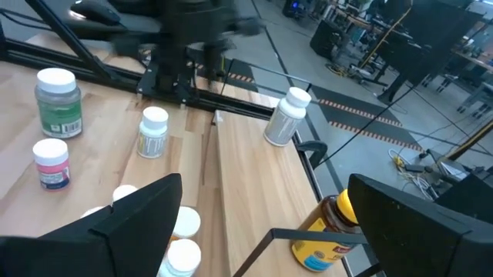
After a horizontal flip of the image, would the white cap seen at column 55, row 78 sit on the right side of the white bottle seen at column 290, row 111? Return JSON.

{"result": "yes"}

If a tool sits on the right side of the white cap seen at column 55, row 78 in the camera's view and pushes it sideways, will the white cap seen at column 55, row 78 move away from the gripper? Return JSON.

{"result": "yes"}

